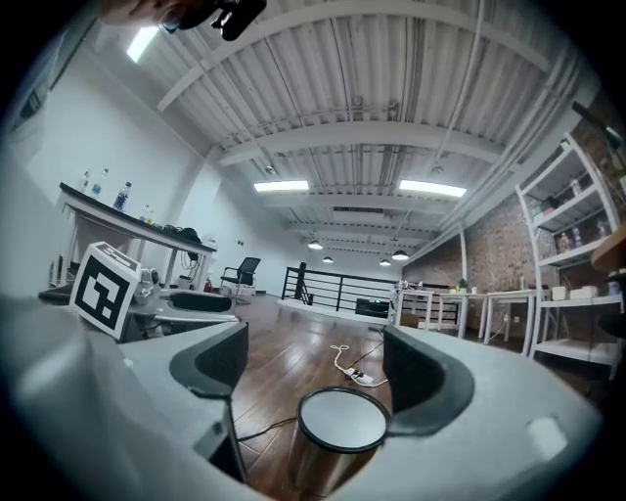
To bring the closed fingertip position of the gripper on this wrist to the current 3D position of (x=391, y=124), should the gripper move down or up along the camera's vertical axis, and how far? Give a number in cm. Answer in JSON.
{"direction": "up", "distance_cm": 186.4}

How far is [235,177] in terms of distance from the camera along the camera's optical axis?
3082mm

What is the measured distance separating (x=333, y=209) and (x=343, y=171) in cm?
162.0

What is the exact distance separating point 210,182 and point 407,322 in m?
4.65

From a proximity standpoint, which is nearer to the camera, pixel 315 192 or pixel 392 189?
pixel 392 189

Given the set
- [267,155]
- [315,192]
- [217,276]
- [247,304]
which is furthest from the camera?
[315,192]

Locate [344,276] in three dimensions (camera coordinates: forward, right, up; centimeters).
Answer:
(337.7, 69.9, -58.3)

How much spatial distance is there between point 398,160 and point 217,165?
3580mm

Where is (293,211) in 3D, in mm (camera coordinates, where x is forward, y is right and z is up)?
(4985, -728, 1380)

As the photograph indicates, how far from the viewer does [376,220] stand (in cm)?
399.2

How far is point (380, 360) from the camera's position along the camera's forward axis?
3.644 ft

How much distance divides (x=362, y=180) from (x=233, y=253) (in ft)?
11.79

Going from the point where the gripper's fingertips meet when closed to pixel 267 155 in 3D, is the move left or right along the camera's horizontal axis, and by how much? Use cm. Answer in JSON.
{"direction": "left", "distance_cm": 83.5}

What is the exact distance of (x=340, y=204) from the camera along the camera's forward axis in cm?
360.3

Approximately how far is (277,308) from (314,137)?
3.15 metres

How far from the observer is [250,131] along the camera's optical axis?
2037 mm

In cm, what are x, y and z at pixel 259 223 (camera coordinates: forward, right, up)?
(432.2, -169.4, 86.0)

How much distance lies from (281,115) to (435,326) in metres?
4.88

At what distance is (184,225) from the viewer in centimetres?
207.9

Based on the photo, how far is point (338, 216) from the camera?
4.23m

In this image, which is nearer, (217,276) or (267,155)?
(267,155)

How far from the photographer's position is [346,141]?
71.29 inches

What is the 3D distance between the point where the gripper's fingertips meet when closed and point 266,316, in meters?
2.36

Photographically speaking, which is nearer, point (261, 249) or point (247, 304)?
point (247, 304)

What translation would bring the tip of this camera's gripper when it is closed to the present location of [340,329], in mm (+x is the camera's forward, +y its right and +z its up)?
(2009, 410, -1154)

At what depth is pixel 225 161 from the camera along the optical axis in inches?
95.66

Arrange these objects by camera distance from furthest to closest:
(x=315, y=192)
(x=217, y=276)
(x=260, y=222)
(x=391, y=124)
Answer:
(x=260, y=222)
(x=315, y=192)
(x=217, y=276)
(x=391, y=124)
